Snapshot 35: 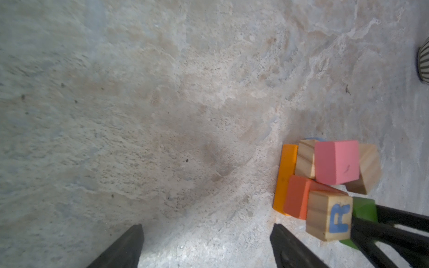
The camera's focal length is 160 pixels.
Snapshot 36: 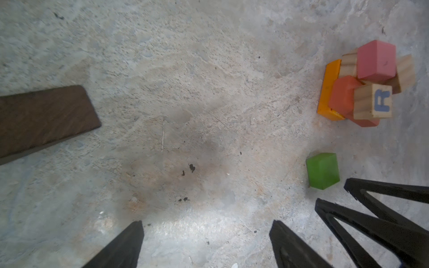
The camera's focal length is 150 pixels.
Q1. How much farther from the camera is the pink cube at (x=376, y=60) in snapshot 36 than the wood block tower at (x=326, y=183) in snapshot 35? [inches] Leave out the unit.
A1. 0.9

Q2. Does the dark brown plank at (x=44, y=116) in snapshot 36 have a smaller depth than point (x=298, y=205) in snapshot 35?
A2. yes

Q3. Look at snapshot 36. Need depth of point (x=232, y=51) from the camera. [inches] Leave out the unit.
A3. 5.6

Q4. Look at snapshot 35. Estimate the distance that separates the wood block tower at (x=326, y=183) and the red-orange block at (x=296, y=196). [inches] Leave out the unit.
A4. 0.9

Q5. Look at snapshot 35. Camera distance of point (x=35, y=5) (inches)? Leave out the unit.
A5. 3.1

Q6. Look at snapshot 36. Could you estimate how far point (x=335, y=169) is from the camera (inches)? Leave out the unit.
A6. 6.6

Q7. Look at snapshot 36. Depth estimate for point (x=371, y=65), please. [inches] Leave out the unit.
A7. 5.6

